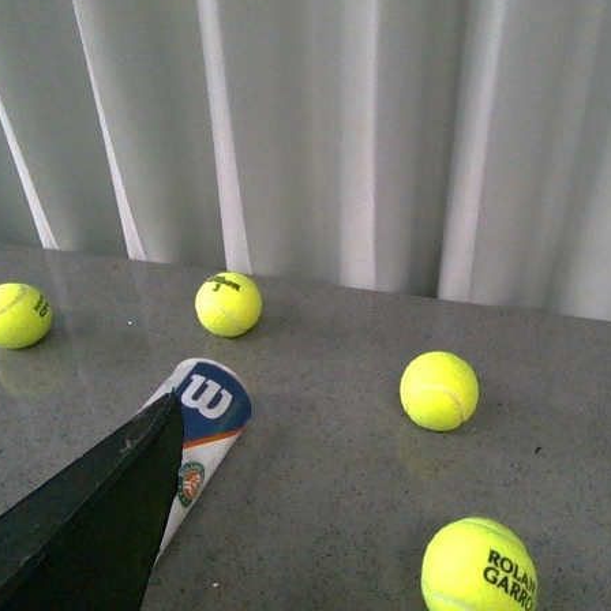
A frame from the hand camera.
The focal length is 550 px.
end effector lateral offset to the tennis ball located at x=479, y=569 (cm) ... right: 6.0
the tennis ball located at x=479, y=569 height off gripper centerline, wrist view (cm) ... down: 21.4
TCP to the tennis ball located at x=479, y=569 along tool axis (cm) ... 10.6
